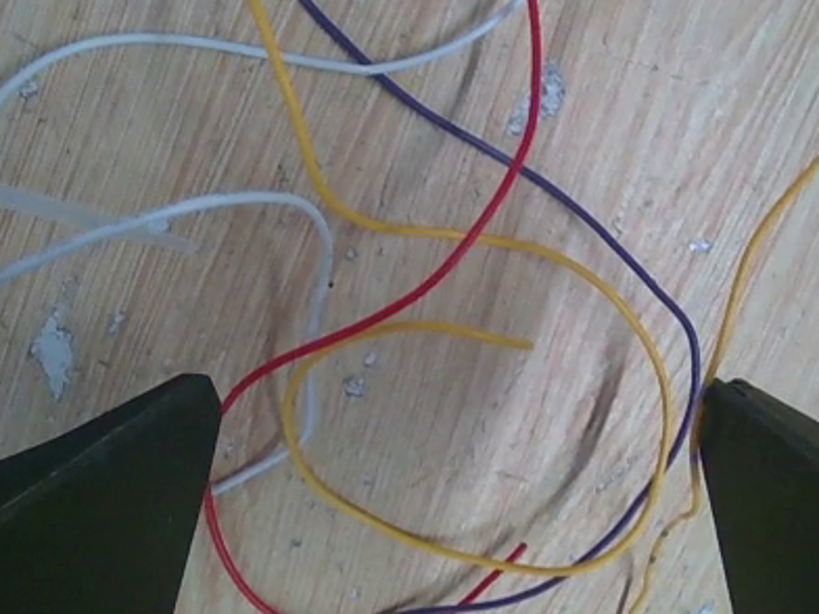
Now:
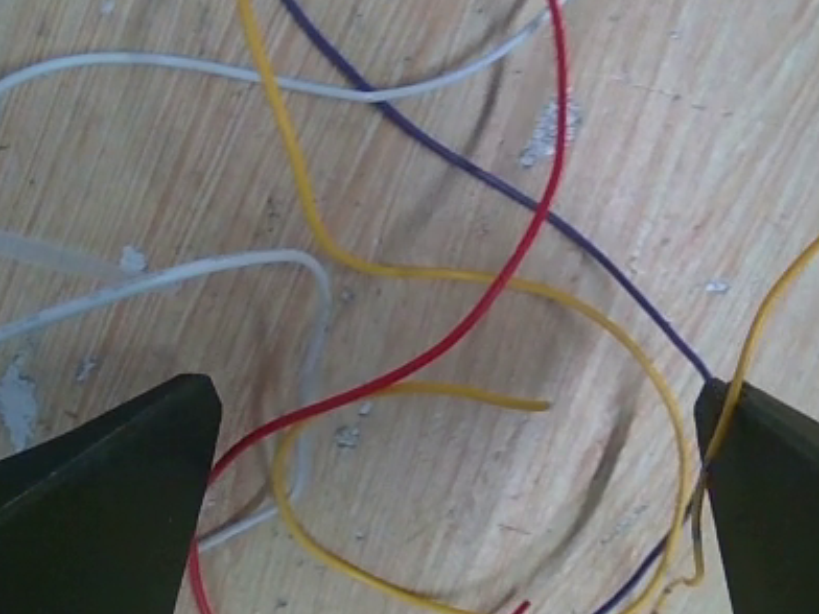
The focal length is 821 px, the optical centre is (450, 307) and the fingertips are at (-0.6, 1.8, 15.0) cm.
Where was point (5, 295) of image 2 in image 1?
[45, 251]
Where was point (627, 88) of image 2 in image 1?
[608, 60]
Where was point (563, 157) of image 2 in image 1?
[546, 122]
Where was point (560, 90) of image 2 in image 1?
[536, 62]
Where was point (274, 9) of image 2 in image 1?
out of view
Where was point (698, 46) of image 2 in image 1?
[674, 20]
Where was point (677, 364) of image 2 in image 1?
[664, 320]
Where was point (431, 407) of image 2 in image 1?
[431, 359]
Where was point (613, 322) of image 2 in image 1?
[601, 279]
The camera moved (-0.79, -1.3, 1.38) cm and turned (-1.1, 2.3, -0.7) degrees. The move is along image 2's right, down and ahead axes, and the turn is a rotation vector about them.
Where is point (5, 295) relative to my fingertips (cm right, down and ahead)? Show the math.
Match in image 1: (45, 251)
Lens distortion: small
With the camera's turn undone = (45, 251) rotated by (1.1, -2.3, 0.7) degrees = (3, 229)
Disparity in y = 229 - 295 = -66 px
Pixels from centre = 229 - 307 = -78 px
Depth = (focal length * move down - pixels from centre * move ahead) / disparity = (821 * (-1.3) - (-78) * 1.38) / (-66) = (-1067.3 - (-107.64)) / (-66) = -959.66 / (-66) = 14.5 cm
Right of the camera = (x - centre x) * depth / focal length = (5 - 450) * 14.5 / 821 = -7.9 cm
Down from the camera = (y - centre y) * depth / focal length = (295 - 307) * 14.5 / 821 = -0.2 cm
From the fingertips = (right, down, depth) - fingertips = (-7.9, -0.2, 14.5) - (-0.6, 1.8, 15.0) = (-7.3, -2.0, -0.5) cm
Between the fingers? no
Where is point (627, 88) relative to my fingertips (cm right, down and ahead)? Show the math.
Match in image 1: (608, 60)
Lens distortion: small
With the camera's turn undone = (608, 60) rotated by (1.1, -2.3, 0.7) degrees = (578, 46)
Disparity in x = 578 - 627 = -49 px
Pixels from centre = 578 - 450 = 128 px
Depth = (focal length * move right - pixels from centre * move ahead) / disparity = (821 * (-0.79) - 128 * 1.38) / (-49) = (-648.59 - 176.64) / (-49) = -825.23 / (-49) = 16.8 cm
Right of the camera = (x - centre x) * depth / focal length = (627 - 450) * 16.8 / 821 = 3.6 cm
Down from the camera = (y - centre y) * depth / focal length = (88 - 307) * 16.8 / 821 = -4.5 cm
From the fingertips = (right, down, depth) - fingertips = (3.6, -4.5, 16.8) - (-0.6, 1.8, 15.0) = (4.2, -6.3, 1.8) cm
Between the fingers? no
